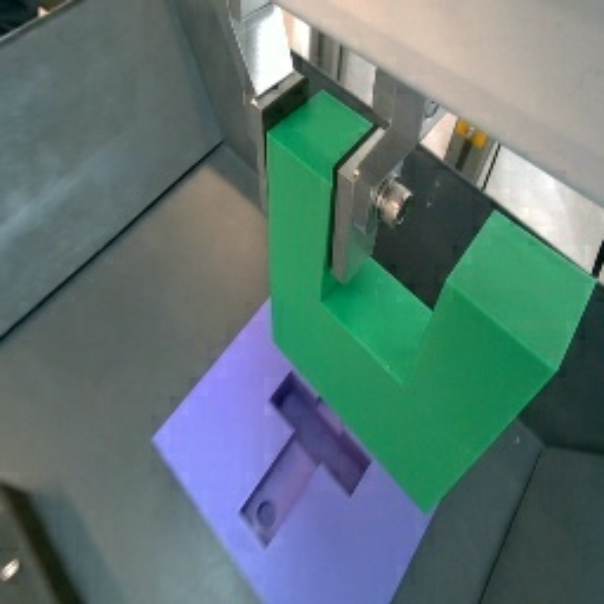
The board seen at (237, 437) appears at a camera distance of 355 mm.
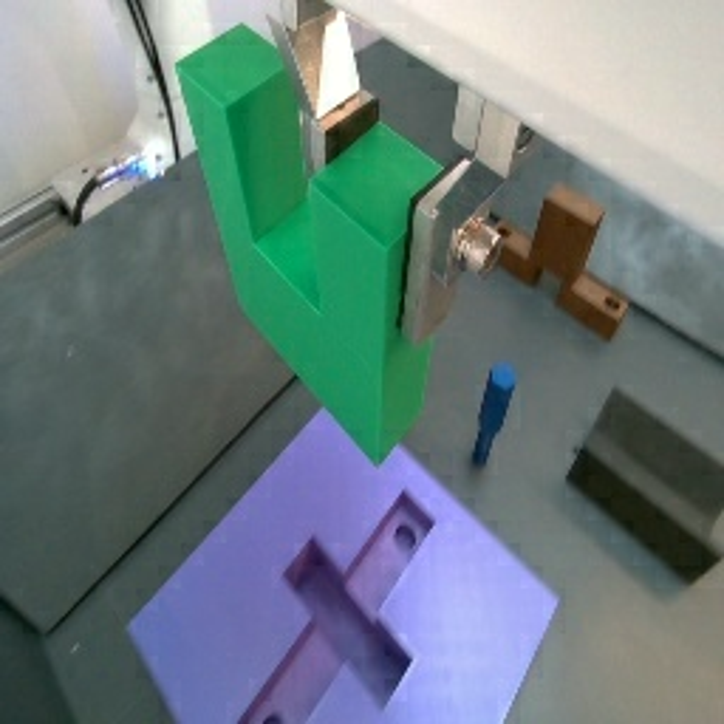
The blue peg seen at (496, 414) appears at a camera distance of 395 mm.
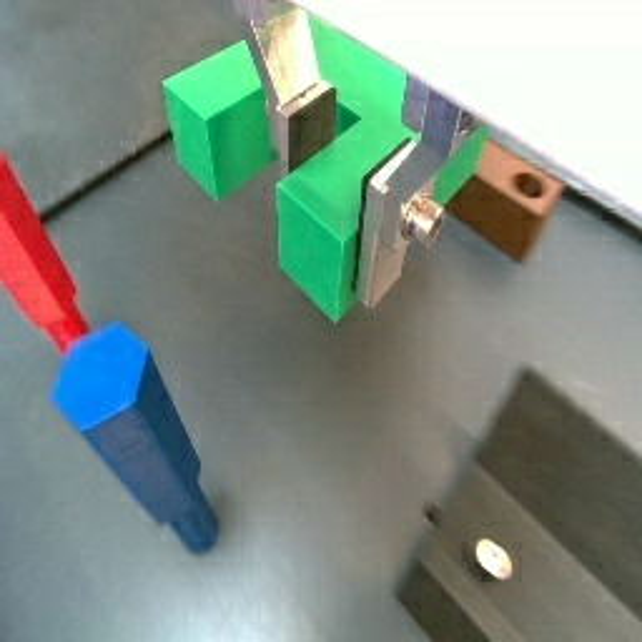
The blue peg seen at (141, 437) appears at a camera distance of 98 mm.
